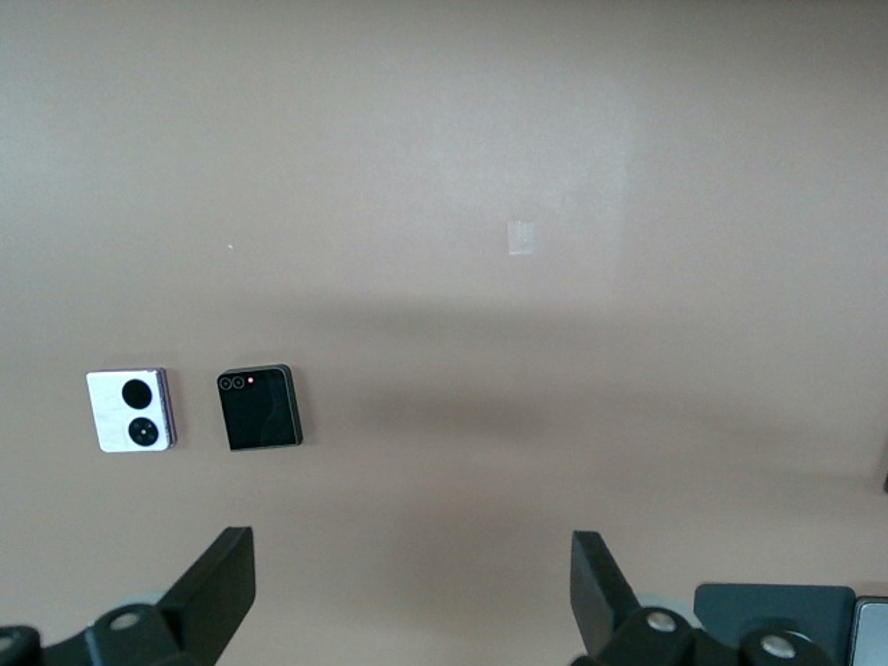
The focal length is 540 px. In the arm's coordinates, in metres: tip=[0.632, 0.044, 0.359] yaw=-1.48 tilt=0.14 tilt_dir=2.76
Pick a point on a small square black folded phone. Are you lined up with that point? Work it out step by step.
Small square black folded phone: pixel (258, 408)
Going straight down, the gripper lands at: (461, 323)
Error right in the picture ≈ -0.203 m
Error up in the picture ≈ -0.083 m
Picture right, in the arm's axes = (cos(yaw), sin(yaw)) = (cos(-1.48), sin(-1.48)) = (0.091, -0.996)
Picture up, in the arm's axes = (-sin(yaw), cos(yaw)) = (0.996, 0.091)
Move = error right · picture right + error up · picture up = -0.203 · (0.091, -0.996) + (-0.083) · (0.996, 0.091) = (-0.101, 0.195) m
Target = tip + move = (0.632, 0.044) + (-0.101, 0.195) = (0.531, 0.239) m
Length of the move = √((-0.101)² + 0.195²) = 0.220 m
Lined up (within 0.02 m)? 0.220 ≥ 0.02, so no
